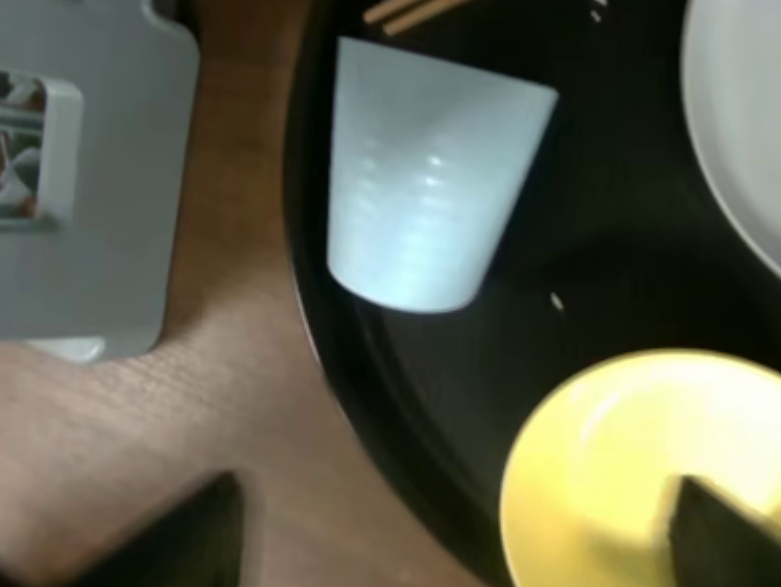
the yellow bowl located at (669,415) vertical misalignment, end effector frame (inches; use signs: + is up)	-3.0
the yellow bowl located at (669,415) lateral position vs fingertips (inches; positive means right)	+3.1
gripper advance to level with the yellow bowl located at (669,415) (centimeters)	12.1
